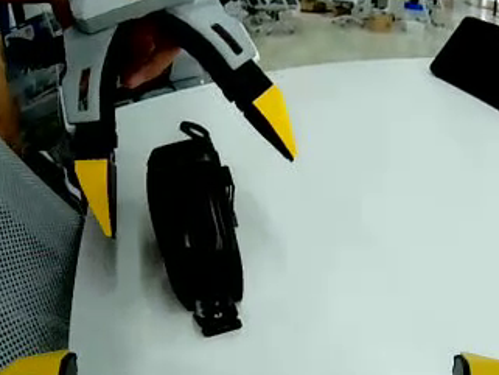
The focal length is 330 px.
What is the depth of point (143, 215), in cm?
26.7
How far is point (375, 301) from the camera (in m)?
0.190
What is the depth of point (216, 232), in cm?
17.0
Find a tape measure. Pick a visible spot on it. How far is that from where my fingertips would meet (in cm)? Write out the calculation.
Where the fingertips would meet: pixel (273, 344), depth ~ 12.5 cm
Tape measure: pixel (190, 220), depth ~ 17.2 cm
Forward = object depth - fingertip depth = 17.2 - 12.5 = 4.7 cm
Right of the fingertips ~ -4.3 cm
Down from the fingertips ~ -4.8 cm
Total distance = sqrt(forward**2 + right**2 + down**2) = sqrt(4.7**2 + (-4.3)**2 + (-4.8)**2) = 8.0 cm
